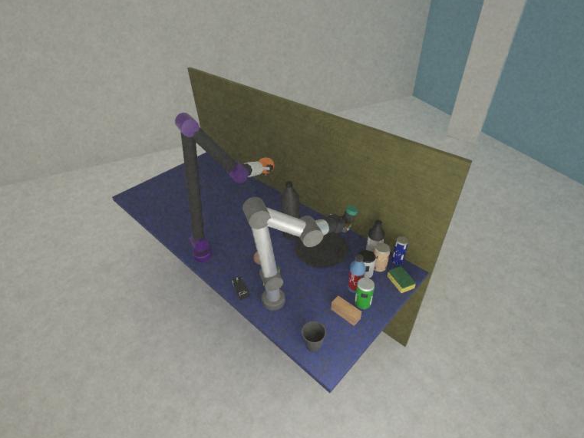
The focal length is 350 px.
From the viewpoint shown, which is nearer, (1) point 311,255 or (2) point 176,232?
(1) point 311,255

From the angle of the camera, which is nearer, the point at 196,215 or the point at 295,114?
the point at 196,215

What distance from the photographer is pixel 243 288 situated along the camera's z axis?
145.0 centimetres

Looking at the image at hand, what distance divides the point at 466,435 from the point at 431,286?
86.1 cm

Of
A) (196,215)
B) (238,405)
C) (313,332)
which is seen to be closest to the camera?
(313,332)

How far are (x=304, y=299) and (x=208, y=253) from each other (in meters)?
0.51

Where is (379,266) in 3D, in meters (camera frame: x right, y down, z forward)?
(0.381, 0.208, 1.510)

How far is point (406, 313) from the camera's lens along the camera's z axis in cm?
177.1

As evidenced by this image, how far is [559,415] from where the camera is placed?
1.64m

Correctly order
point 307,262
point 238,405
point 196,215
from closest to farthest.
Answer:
point 196,215 → point 307,262 → point 238,405

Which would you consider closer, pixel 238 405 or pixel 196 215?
pixel 196 215

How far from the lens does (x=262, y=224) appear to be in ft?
3.60

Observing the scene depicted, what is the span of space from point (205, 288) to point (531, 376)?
190.4cm

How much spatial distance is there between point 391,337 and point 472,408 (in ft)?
1.60

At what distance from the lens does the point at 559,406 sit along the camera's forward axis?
1.67 metres

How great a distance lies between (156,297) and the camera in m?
2.24

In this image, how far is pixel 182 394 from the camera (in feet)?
5.77

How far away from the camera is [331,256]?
161.0 cm

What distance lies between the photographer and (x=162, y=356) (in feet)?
6.31

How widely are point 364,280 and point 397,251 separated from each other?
25.9cm

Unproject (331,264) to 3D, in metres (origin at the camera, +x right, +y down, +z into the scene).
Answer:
(0.180, 0.205, 1.560)

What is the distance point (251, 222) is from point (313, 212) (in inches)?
32.67

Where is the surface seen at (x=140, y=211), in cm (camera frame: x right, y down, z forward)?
(-85.1, -4.2, 192.3)
